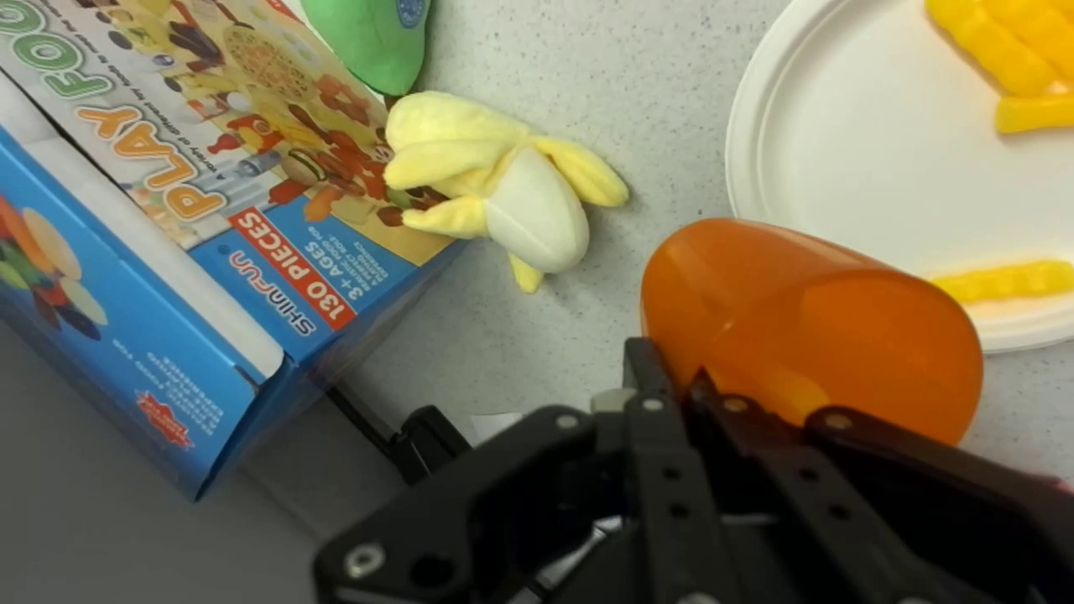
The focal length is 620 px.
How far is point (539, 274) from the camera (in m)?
0.352
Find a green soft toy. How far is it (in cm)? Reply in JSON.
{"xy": [371, 30], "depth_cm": 29.6}
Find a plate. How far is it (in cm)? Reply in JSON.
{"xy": [874, 164], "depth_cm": 26.6}
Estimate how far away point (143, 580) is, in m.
0.423
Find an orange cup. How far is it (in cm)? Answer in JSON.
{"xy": [815, 330], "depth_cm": 17.1}
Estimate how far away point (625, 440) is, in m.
0.116
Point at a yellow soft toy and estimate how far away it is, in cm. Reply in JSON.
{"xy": [513, 174], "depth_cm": 30.2}
